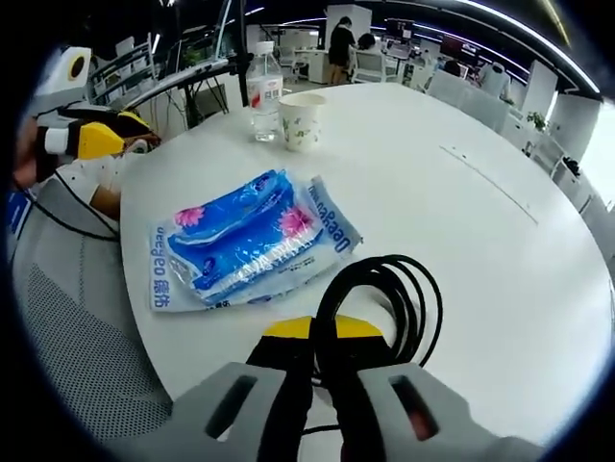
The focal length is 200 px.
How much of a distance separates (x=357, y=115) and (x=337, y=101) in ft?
0.395

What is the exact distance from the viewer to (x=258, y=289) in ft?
0.507

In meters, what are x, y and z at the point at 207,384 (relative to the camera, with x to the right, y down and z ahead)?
(-0.038, 0.055, 0.046)

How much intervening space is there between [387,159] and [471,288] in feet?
0.743

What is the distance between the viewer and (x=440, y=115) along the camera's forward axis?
0.527m

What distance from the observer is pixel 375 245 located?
0.198 m

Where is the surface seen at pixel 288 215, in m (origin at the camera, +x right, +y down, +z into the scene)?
(-0.026, -0.010, 0.193)

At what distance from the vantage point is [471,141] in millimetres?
419

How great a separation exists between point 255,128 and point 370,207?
9.33 inches

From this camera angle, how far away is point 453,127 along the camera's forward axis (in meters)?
0.460

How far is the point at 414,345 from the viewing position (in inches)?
5.20

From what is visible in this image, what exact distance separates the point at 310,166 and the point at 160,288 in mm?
241

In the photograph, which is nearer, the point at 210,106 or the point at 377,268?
the point at 377,268

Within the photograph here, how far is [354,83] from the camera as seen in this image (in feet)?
7.745

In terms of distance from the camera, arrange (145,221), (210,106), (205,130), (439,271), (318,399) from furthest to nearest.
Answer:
(210,106)
(205,130)
(145,221)
(439,271)
(318,399)

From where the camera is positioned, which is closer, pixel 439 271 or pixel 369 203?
pixel 439 271

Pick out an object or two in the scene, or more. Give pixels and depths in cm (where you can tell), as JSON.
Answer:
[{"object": "chair mesh", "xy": [77, 366]}, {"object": "tissue packs", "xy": [240, 245], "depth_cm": 16.9}]

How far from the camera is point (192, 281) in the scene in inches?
5.51
